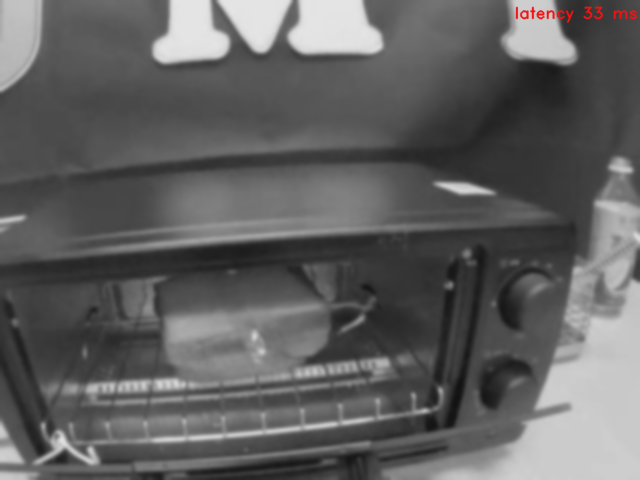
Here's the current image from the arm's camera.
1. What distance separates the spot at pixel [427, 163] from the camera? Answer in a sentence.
The z-distance from the camera to the spot at pixel [427, 163] is 721 millimeters.
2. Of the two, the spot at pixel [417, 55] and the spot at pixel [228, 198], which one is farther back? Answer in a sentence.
Given the spot at pixel [417, 55] and the spot at pixel [228, 198], the farther one from the lens is the spot at pixel [417, 55].
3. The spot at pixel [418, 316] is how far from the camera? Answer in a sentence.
The distance between the lens and the spot at pixel [418, 316] is 301 millimeters.
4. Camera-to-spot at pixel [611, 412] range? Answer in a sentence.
Seen from the camera, the spot at pixel [611, 412] lies at a depth of 324 millimeters.
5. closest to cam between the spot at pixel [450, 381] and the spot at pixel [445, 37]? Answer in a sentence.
Looking at the spot at pixel [450, 381] and the spot at pixel [445, 37], the camera sits closer to the spot at pixel [450, 381].
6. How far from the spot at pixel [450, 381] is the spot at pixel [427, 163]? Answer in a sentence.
The distance of the spot at pixel [427, 163] from the spot at pixel [450, 381] is about 519 millimeters.
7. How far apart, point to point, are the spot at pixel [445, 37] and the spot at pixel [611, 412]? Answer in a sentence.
The Euclidean distance from the spot at pixel [445, 37] to the spot at pixel [611, 412] measures 640 millimeters.
